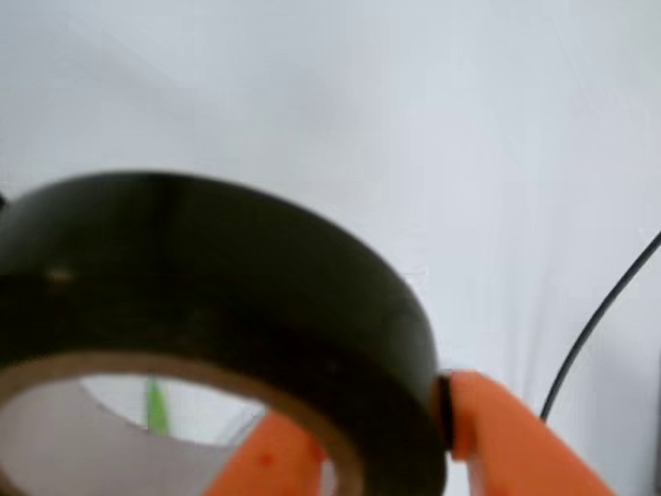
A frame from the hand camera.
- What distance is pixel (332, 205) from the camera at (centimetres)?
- Close to 27.2 centimetres.
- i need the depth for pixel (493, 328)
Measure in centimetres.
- It's roughly 34.5 centimetres from the lens.
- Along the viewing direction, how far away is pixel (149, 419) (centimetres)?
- 21.3 centimetres, roughly.
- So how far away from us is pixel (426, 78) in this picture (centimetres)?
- The camera is 31.7 centimetres from pixel (426, 78).
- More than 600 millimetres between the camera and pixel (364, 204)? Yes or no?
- No
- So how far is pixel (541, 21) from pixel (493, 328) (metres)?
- Straight line: 0.247 metres.
